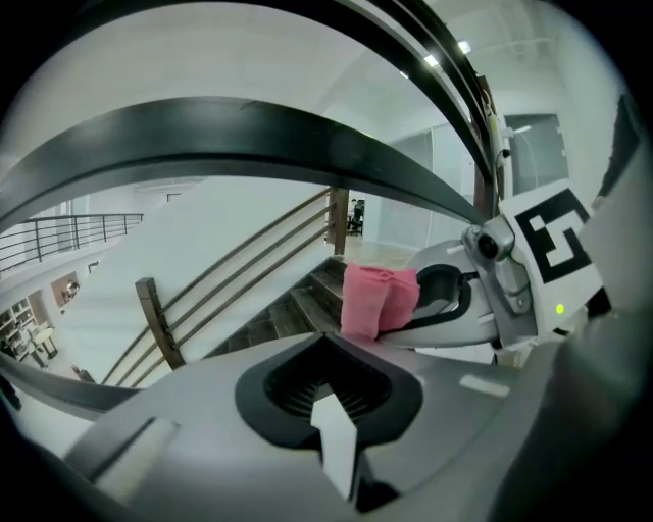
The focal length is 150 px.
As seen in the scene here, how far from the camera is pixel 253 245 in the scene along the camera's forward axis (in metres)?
1.266

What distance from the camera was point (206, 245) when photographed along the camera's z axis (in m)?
1.097

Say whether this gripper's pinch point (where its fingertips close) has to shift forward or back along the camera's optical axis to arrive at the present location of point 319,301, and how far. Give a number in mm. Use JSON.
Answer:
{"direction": "forward", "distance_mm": 1107}

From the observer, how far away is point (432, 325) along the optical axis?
96mm

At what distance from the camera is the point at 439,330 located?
0.298ft

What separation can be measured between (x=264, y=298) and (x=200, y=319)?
0.653 meters

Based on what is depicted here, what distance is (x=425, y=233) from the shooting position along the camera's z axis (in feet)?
7.547

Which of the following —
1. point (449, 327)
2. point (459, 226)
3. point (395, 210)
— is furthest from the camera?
point (395, 210)

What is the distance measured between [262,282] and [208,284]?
48.2 centimetres

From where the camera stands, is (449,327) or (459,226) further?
(459,226)

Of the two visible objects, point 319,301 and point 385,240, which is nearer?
point 319,301

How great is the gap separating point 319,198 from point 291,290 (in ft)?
3.035

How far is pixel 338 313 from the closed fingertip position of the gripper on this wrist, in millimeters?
1021

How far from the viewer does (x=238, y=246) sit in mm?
1207

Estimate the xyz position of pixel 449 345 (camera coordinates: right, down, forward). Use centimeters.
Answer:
(9.1, 6.2, 8.4)

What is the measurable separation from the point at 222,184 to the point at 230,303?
1.038 meters

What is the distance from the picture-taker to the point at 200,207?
102.2 centimetres

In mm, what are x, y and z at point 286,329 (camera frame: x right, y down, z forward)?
(-263, 507, 1035)

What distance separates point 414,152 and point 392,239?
171.7 cm

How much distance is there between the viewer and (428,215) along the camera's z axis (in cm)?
223.9

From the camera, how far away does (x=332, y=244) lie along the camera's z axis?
5.211ft

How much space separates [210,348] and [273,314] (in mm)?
825

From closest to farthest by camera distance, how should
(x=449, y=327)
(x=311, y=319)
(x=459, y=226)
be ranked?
(x=449, y=327) → (x=311, y=319) → (x=459, y=226)

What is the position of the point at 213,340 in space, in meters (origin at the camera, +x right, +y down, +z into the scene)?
(-1.062, 0.787, 1.217)

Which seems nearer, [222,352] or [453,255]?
[453,255]

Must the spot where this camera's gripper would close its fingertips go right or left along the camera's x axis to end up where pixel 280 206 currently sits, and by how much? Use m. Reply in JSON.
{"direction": "left", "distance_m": 0.391}

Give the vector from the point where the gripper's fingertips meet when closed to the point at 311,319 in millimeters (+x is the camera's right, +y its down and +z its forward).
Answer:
(-83, 354, 890)
